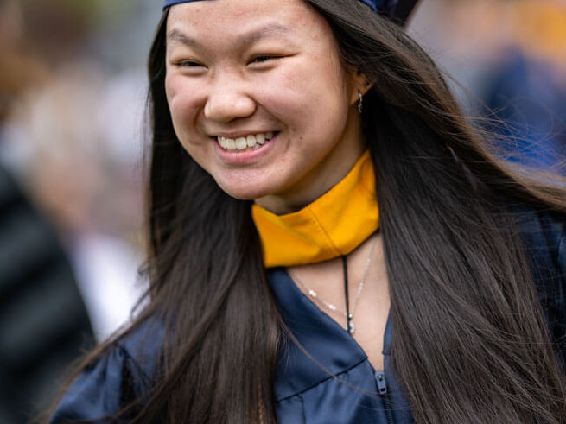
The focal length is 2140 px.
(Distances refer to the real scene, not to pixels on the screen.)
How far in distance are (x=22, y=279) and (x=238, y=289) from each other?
2.81m

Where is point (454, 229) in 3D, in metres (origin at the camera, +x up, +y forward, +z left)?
(-0.03, 4.08, -0.33)

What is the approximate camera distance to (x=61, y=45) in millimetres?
20438

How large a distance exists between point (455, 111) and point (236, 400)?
0.69 m

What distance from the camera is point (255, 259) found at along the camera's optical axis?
14.0 feet

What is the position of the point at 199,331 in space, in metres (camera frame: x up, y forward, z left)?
(-0.23, 4.12, 0.16)

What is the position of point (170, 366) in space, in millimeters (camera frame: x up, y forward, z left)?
(-297, 4116, 216)

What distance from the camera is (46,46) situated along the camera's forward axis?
58.6 ft

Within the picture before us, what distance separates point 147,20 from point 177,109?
44.5m

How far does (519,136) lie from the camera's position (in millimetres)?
4425

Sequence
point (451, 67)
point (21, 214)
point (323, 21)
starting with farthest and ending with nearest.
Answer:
point (451, 67) → point (21, 214) → point (323, 21)

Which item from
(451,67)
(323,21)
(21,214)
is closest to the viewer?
(323,21)

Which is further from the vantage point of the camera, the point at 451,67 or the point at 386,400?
the point at 451,67

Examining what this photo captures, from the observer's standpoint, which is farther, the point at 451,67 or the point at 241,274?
the point at 451,67

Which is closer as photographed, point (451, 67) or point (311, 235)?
point (311, 235)

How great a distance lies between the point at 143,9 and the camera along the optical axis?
49.2 metres

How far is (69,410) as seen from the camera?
4.26m

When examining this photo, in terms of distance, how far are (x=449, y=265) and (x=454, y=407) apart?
1.10ft

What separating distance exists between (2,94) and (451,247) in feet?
12.4

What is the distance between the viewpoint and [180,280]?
439 cm

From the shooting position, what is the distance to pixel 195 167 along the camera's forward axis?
14.8ft

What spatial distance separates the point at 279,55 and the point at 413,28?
2.79ft

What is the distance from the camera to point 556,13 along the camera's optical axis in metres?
12.0
